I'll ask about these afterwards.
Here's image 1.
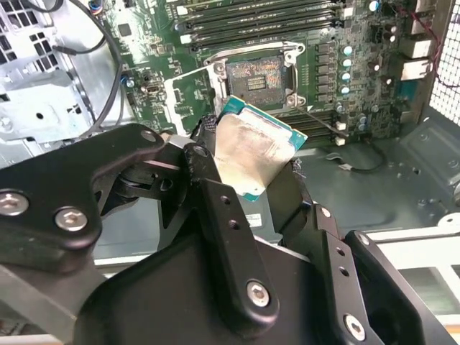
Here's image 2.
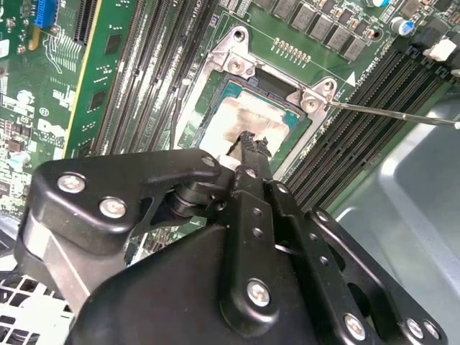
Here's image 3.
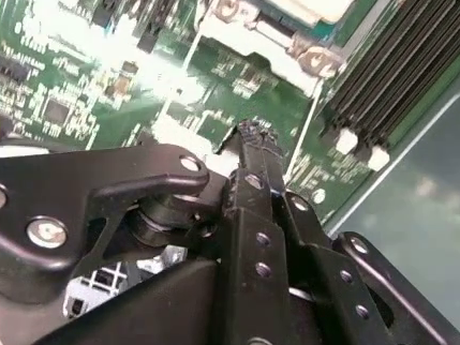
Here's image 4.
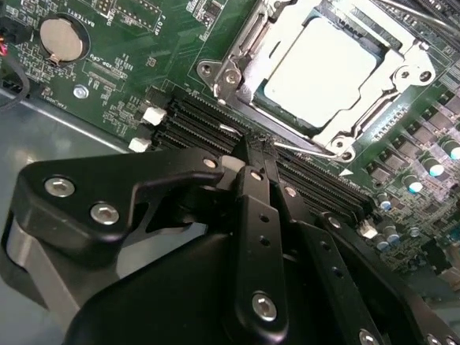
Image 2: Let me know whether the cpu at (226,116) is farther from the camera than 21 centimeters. No
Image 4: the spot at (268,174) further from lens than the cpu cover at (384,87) No
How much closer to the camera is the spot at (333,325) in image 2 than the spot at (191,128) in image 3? 15.4 centimeters
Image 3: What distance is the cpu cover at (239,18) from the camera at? About 18.4 centimeters
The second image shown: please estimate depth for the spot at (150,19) About 13.6 centimeters
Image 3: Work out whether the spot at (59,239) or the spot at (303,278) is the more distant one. The spot at (303,278)
